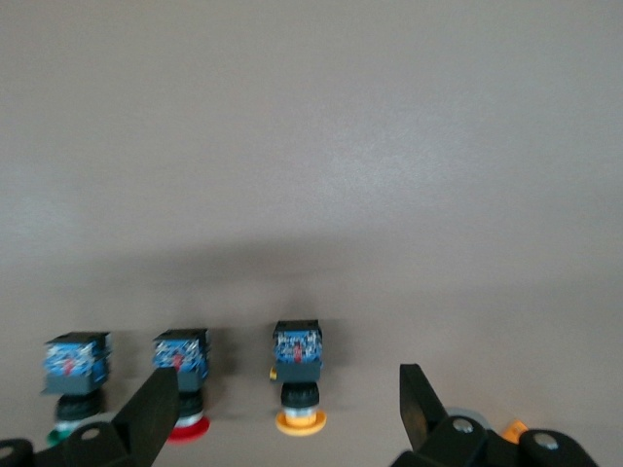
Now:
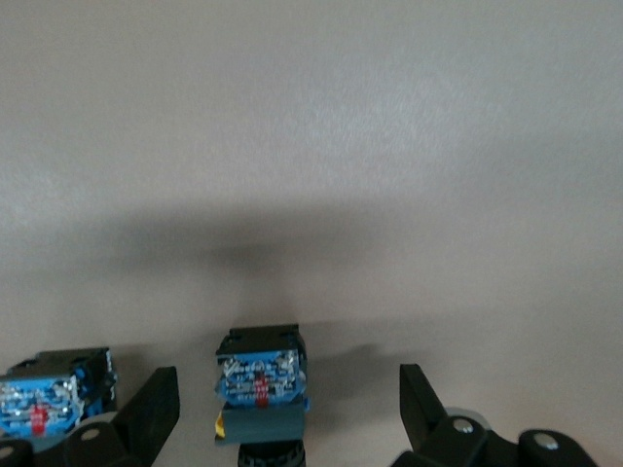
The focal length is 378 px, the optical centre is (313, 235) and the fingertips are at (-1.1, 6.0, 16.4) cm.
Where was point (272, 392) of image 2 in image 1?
[303, 354]
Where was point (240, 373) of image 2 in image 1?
[287, 342]
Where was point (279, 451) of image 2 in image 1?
[305, 388]
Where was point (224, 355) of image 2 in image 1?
[278, 332]
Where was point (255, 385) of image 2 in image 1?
[294, 350]
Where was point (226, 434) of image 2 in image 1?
[276, 376]
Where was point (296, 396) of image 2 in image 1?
[316, 357]
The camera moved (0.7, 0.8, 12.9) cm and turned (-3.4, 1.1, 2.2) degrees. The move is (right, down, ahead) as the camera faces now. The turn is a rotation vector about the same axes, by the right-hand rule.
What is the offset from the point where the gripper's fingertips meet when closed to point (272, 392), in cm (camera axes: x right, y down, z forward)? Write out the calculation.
Match in image 1: (303, 354)
Lens distortion: small
Corrected for the turn = (303, 354) rotated by (3.4, -1.1, -2.2) degrees = (300, 330)
Parallax in y = 330 - 392 = -62 px
Pixels from centre = 330 - 235 = 95 px
Depth = (focal length * move down - pixels from centre * move ahead) / parallax = (378 * 0.8 - 95 * 12.9) / (-62) = (302.4 - 1225.5) / (-62) = -923.1 / (-62) = 14.9 cm
Right of the camera = (x - centre x) * depth / focal length = (272 - 313) * 14.9 / 378 = -1.6 cm
Down from the camera = (y - centre y) * depth / focal length = (392 - 235) * 14.9 / 378 = 6.2 cm
Offset = (right, down, depth) - fingertips = (-1.6, 6.2, 14.9) - (-1.1, 6.0, 16.4) = (-0.5, 0.2, -1.5) cm
Would the fingertips close on that exact spot? yes
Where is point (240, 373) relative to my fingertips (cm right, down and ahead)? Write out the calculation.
Match in image 1: (287, 342)
Lens distortion: small
Corrected for the turn = (287, 342) rotated by (3.4, -1.1, -2.2) degrees = (284, 319)
Parallax in y = 319 - 373 = -54 px
Pixels from centre = 319 - 235 = 84 px
Depth = (focal length * move down - pixels from centre * move ahead) / parallax = (378 * 0.8 - 84 * 12.9) / (-54) = (302.4 - 1083.6) / (-54) = -781.2 / (-54) = 14.5 cm
Right of the camera = (x - centre x) * depth / focal length = (240 - 313) * 14.5 / 378 = -2.8 cm
Down from the camera = (y - centre y) * depth / focal length = (373 - 235) * 14.5 / 378 = 5.3 cm
Offset = (right, down, depth) - fingertips = (-2.8, 5.3, 14.5) - (-1.1, 6.0, 16.4) = (-1.7, -0.7, -1.9) cm
Would the fingertips close on that exact spot? yes
